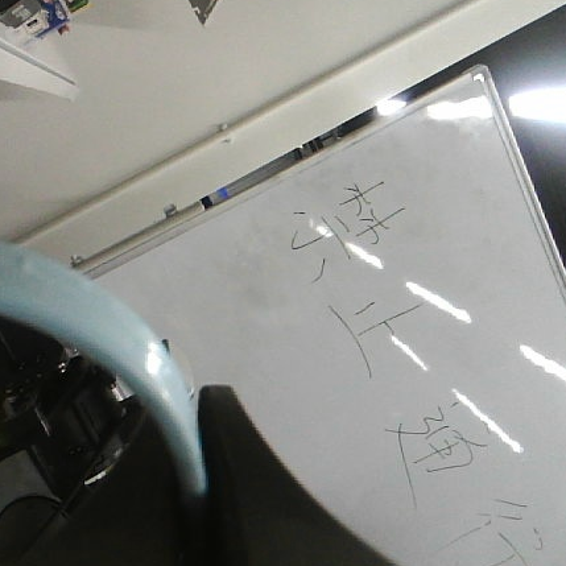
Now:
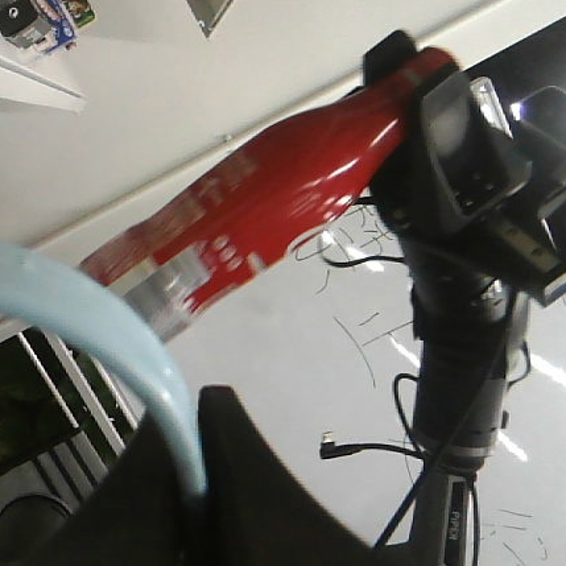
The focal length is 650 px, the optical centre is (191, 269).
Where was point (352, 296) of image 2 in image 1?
[348, 285]
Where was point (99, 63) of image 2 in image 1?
[94, 51]
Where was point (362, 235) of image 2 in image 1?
[358, 224]
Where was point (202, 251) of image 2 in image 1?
moved
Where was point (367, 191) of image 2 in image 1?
moved
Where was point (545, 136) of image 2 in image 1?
moved
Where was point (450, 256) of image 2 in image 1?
moved
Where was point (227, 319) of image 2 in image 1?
[222, 308]
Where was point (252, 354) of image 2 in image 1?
[247, 343]
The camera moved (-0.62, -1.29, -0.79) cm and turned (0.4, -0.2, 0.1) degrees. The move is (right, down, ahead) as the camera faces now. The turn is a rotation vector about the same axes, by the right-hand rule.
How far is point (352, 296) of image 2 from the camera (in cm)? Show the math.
In image 1: (348, 285)
Lens distortion: small
Corrected for the turn = (348, 285) rotated by (-0.4, 0.2, -0.1) degrees = (350, 289)
Shift in y = 289 − 296 = -7 px, too small to triangulate
Depth by eye ≈ 118.7 cm
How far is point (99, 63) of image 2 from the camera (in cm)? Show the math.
In image 1: (94, 51)
Lens distortion: small
Corrected for the turn = (94, 51) rotated by (-0.4, 0.2, -0.1) degrees = (96, 56)
Shift in y = 56 − 63 = -7 px, too small to triangulate
Depth by eye ≈ 139.1 cm
